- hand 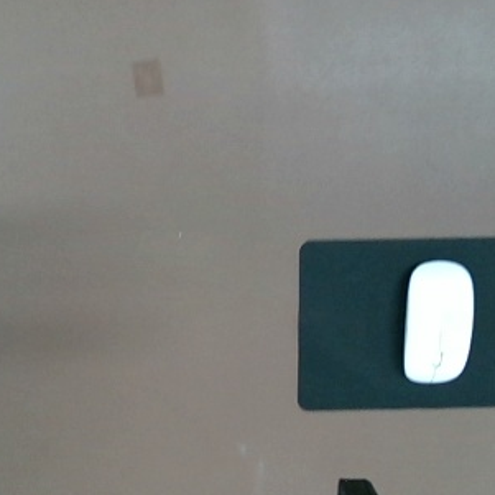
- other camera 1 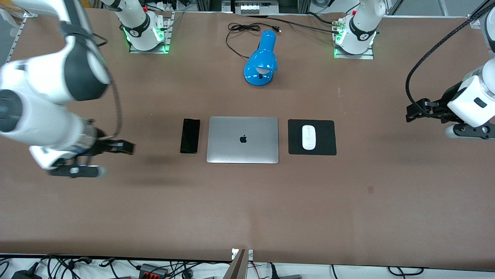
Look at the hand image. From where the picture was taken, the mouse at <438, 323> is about 56 cm away.
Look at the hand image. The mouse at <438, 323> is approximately 6 cm in width.
